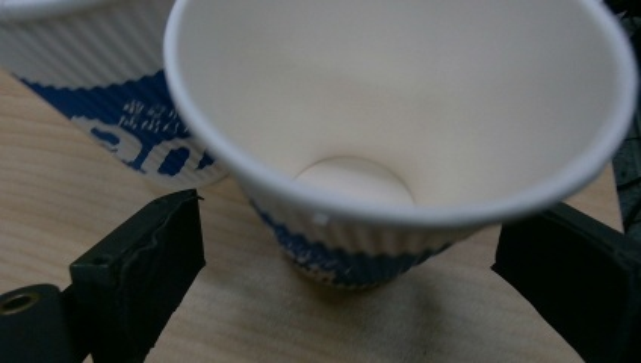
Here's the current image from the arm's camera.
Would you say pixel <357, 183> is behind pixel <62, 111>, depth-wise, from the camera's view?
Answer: yep
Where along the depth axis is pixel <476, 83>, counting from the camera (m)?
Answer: 0.093
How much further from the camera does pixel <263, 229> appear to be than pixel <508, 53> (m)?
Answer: 0.051
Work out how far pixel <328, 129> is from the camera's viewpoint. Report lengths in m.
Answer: 0.119
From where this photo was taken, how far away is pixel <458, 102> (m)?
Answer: 0.099
